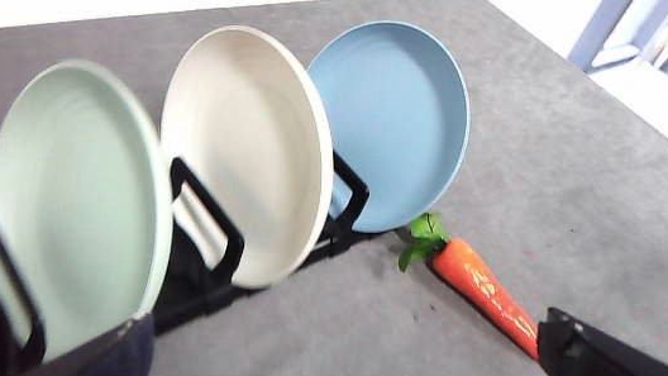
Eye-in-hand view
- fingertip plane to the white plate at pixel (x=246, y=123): 35 cm.
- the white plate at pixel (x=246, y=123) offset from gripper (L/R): Left 8 cm.
